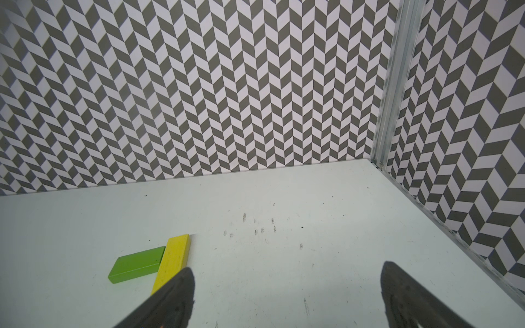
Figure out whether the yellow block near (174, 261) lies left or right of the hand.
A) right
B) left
B
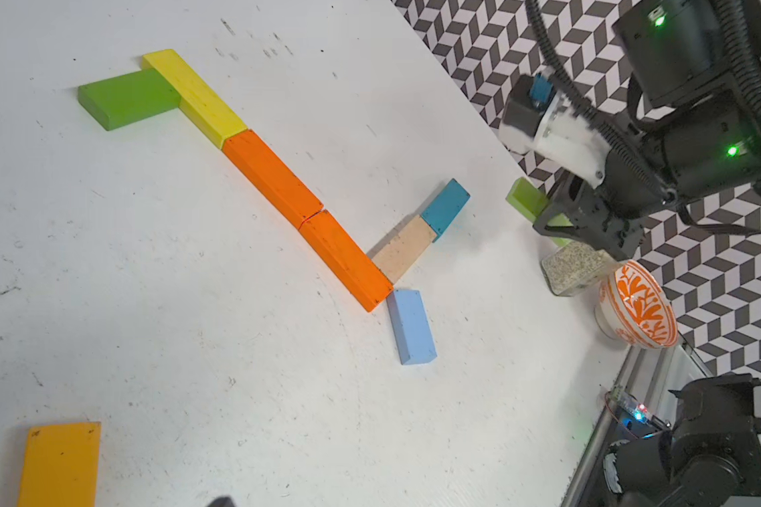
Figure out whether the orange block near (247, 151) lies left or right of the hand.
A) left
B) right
A
